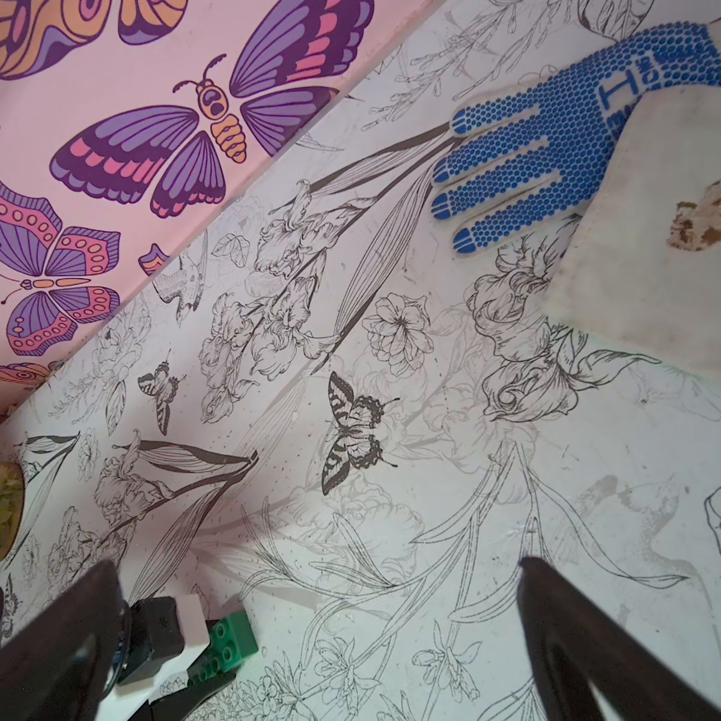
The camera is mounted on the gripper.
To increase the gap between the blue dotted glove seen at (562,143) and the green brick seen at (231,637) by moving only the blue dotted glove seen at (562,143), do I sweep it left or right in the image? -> Right.
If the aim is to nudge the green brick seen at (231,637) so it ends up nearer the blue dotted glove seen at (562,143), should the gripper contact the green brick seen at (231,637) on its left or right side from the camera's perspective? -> Left.
